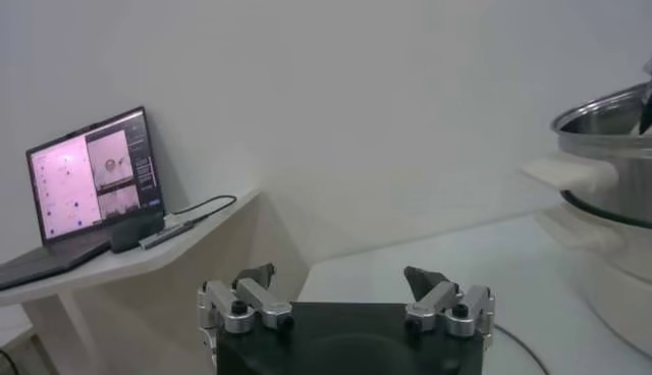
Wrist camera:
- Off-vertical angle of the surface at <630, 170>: 1 deg
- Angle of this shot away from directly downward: 78 deg
